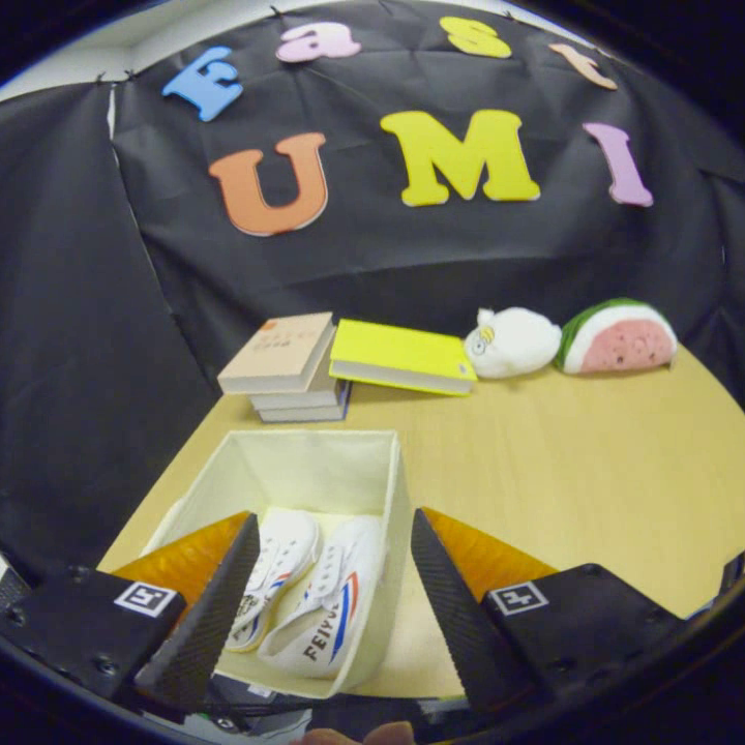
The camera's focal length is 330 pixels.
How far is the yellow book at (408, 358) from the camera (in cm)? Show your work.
Physical span ≈ 26.7 cm
Opposite edges: (332, 346), (472, 369)
Span in pixels = √((472 − 332)² + (369 − 346)²) = 142 px
Distance = focal length × physical span / span in pixels = 330 × 26.7 / 142 = 62.0 cm
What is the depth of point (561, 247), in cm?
67.0
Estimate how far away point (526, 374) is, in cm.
60.2
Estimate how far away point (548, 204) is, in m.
0.610
